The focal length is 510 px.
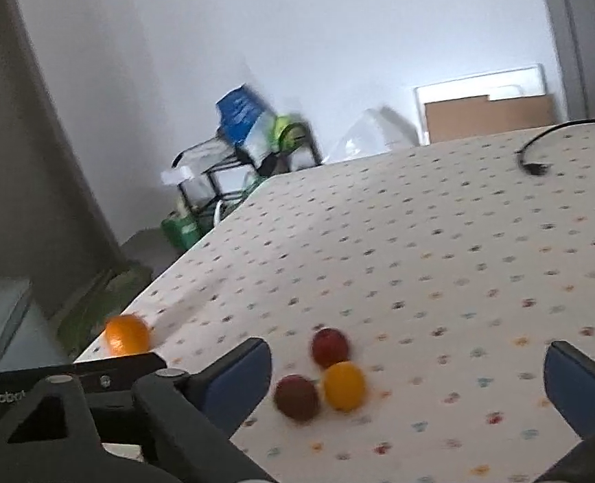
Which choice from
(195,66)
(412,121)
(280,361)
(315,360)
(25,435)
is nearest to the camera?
(25,435)

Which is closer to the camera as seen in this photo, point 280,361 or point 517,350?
point 517,350

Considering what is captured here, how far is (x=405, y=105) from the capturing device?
1809 millimetres

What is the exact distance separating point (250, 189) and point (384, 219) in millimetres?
1566

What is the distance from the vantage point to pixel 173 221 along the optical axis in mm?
2335

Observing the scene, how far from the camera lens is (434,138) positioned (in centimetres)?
173.0

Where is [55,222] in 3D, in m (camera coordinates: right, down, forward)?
(-1.325, -0.090, 2.576)

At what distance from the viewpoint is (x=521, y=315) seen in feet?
0.90

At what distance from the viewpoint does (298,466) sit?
24.8cm

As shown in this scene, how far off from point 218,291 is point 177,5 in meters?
1.96

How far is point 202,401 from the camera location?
0.332 ft

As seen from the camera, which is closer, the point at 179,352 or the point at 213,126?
the point at 179,352

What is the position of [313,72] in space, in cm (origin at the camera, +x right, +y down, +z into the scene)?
(4.9, -65.1, 192.1)

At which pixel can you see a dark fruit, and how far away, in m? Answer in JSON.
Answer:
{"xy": [297, 396], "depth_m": 0.272}

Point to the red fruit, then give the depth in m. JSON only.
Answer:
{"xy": [330, 346], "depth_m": 0.302}

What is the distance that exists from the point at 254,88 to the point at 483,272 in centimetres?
190.5

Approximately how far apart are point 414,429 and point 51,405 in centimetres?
19.6

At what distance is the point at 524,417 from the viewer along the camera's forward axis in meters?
0.21

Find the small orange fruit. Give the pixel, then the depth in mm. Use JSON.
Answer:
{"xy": [343, 386], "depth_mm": 267}

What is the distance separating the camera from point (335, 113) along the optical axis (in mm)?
1965
